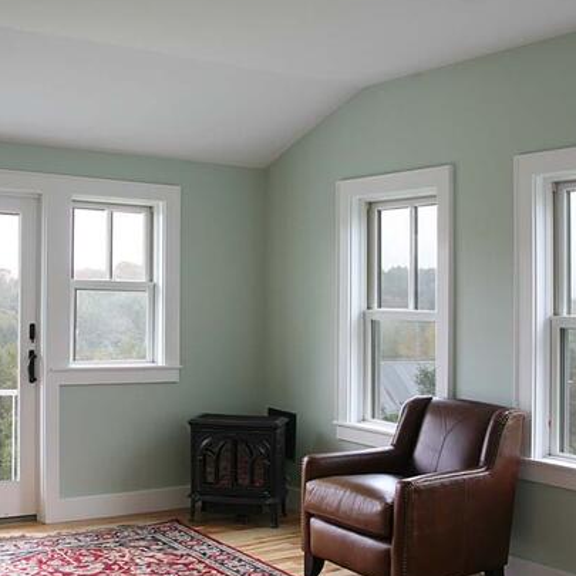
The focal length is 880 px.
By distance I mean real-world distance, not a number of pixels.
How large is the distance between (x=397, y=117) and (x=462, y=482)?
6.95 feet

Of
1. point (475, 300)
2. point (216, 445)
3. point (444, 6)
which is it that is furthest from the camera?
point (216, 445)

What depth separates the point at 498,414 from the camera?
13.1 ft

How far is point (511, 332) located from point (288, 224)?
197 cm

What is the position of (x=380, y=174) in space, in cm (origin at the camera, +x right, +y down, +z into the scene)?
(52, -64, 501)

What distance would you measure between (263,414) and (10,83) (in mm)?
2728

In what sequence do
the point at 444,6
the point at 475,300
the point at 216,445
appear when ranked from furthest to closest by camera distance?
the point at 216,445 → the point at 475,300 → the point at 444,6

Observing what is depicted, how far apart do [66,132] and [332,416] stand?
7.58 feet

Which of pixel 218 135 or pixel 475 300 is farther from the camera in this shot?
pixel 218 135

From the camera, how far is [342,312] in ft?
17.1

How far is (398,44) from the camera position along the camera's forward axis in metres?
4.25

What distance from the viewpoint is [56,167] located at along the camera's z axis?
5.22 m

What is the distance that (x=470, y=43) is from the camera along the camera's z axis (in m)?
4.21

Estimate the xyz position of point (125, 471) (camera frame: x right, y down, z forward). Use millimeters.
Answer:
(-1013, 1147, 5402)

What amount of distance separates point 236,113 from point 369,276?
125 centimetres

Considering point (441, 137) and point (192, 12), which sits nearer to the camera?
point (192, 12)

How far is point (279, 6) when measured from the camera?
3.66 metres

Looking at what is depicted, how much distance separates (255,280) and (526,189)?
2280mm

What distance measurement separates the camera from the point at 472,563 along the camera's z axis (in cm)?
384

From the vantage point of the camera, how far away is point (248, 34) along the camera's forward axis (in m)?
4.06

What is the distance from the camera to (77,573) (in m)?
4.10

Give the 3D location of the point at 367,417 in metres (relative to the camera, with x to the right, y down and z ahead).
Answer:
(0.47, 0.77, 5.22)
